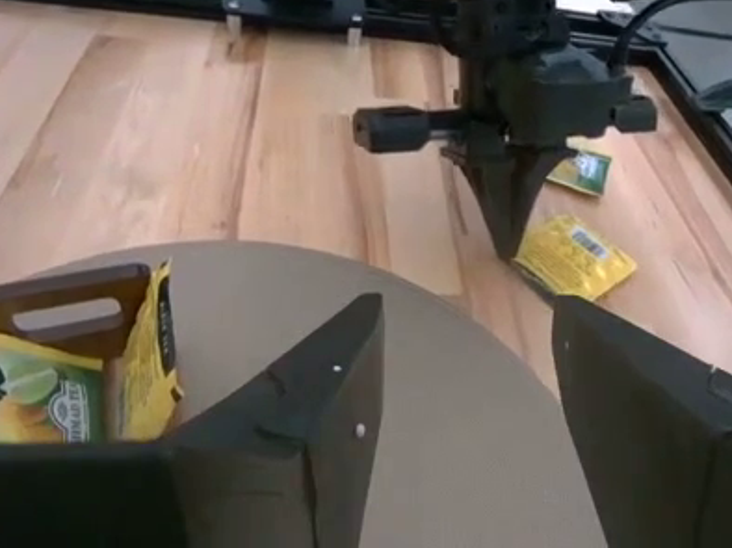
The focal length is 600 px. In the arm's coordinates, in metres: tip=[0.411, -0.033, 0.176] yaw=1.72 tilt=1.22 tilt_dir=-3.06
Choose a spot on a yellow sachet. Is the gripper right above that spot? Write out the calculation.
Yellow sachet: pixel (578, 266)
Where the gripper would land: below the picture
Offset right in the picture ≈ 0.125 m
Offset up in the picture ≈ 0.204 m
Picture right, in the arm's axes = (cos(yaw), sin(yaw)) = (cos(1.72), sin(1.72)) = (-0.149, 0.989)
Picture up, in the arm's axes = (-sin(yaw), cos(yaw)) = (-0.989, -0.149)
Move = offset right × picture right + offset up × picture up = 0.125 × (-0.149, 0.989) + 0.204 × (-0.989, -0.149) = (-0.220, 0.093) m
New position = tip + move = (0.411, -0.033) + (-0.220, 0.093) = (0.191, 0.060) m
Distance to move = √((-0.220)² + 0.093²) = 0.239 m
Lined up (within 0.02 m)? 0.239 ≥ 0.02, so no
